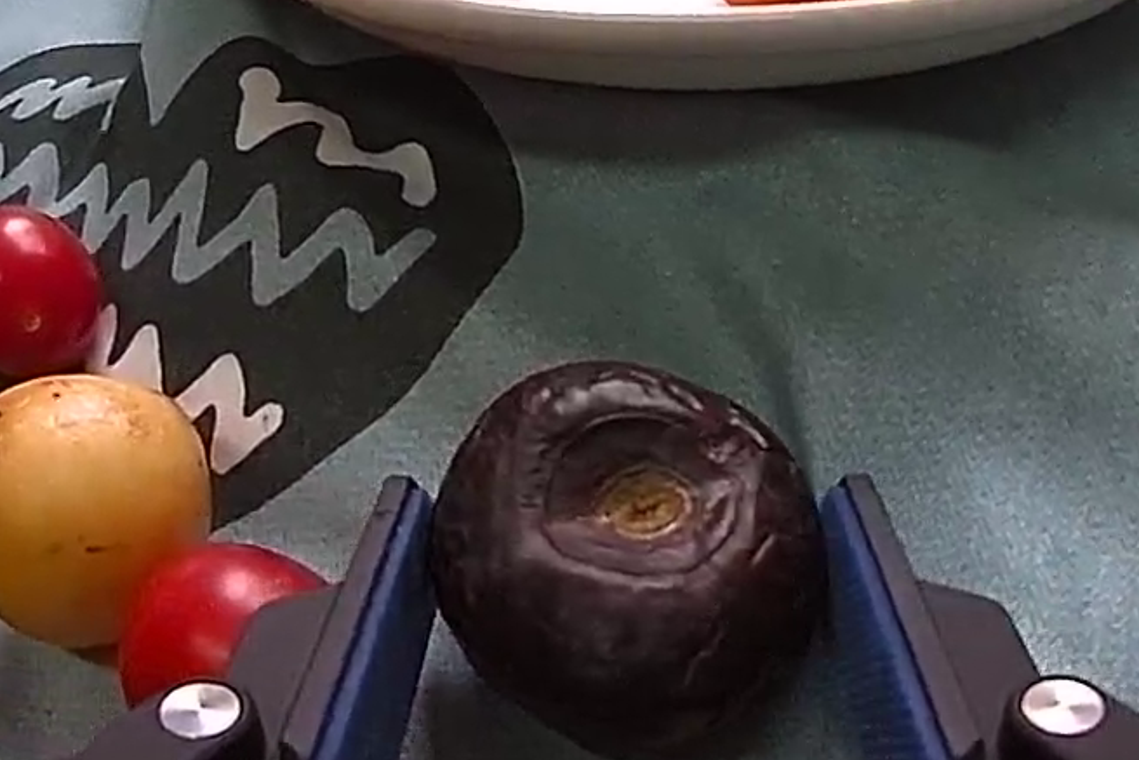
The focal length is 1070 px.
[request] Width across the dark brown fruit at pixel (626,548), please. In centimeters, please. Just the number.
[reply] 4.4
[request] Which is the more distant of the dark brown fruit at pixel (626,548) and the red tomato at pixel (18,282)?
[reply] red tomato
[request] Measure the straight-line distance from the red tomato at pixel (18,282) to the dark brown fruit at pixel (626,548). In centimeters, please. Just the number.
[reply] 10.8
